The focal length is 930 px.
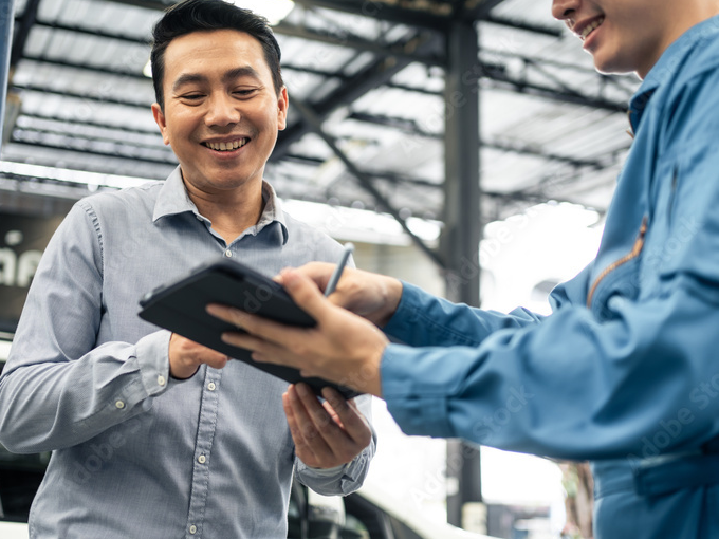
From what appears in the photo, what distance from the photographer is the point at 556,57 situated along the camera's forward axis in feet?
33.7

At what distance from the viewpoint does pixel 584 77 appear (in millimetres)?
10823

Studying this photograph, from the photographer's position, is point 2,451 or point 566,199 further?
point 566,199

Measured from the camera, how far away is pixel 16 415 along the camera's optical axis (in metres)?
1.59

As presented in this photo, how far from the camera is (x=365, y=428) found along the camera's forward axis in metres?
1.50

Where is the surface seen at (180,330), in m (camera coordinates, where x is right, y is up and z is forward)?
(-0.24, -0.08, 1.23)

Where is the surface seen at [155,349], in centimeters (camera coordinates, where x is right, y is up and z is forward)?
(-33, -13, 153)

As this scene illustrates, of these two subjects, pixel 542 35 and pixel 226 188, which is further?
pixel 542 35

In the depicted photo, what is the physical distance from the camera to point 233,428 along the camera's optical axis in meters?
1.74

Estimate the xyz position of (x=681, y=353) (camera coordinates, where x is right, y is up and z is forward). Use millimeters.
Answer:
(311, -81, 886)

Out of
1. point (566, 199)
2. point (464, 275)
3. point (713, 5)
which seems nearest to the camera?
point (713, 5)

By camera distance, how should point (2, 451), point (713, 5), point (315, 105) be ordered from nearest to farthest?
1. point (713, 5)
2. point (2, 451)
3. point (315, 105)

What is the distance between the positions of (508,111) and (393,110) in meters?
1.49

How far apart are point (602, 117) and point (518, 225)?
3981 millimetres

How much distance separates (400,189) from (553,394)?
47.2 ft

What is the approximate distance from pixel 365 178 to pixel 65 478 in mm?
7520

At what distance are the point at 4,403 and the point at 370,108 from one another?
10.7m

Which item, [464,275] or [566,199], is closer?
[464,275]

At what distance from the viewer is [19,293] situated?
6369mm

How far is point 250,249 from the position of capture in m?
1.94

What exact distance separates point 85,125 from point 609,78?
6.99 metres

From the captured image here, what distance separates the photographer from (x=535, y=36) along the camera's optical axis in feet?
31.8

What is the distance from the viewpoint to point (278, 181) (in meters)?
14.6
